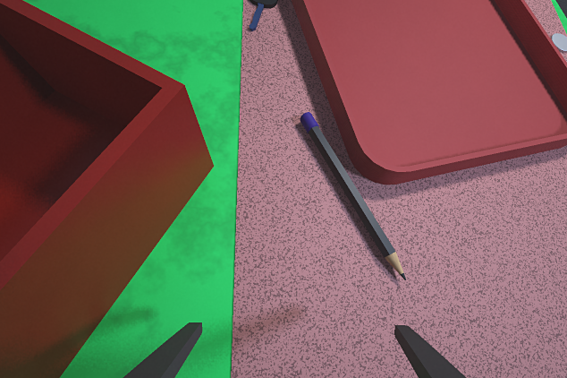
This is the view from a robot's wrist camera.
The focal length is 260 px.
> Should the TCP slide left or right to align with the key near <262, 0>?
Going by the photo, left.
> Should the TCP slide left or right to align with the tray near <438, 74>?
Going by the photo, right.
> Should the TCP slide left or right to align with the coin near <562, 42>?
Going by the photo, right.
> Should the TCP slide left or right to align with the pencil near <351, 193>?
Going by the photo, right.
> Should the TCP slide left or right to align with the spot at pixel <18, 109>?
Going by the photo, left.
> Should the TCP slide left or right to align with the spot at pixel <242, 236>?
Going by the photo, left.
> is the gripper right of the spot at pixel <325, 167>
no
> Compute the distance along the gripper's forward axis from the finger tips to the coin near <562, 42>.
Looks like 19.1 centimeters.
